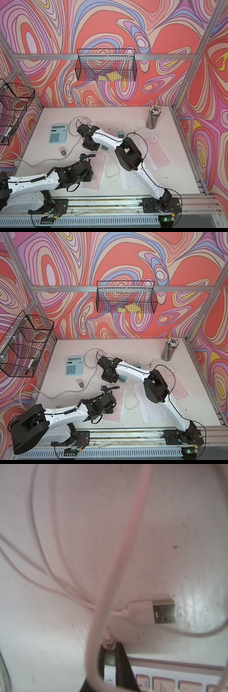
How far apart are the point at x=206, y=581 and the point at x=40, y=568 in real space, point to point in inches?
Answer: ~4.0 inches
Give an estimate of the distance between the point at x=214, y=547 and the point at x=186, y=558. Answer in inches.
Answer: ~0.5 inches
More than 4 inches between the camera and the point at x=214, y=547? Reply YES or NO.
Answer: NO
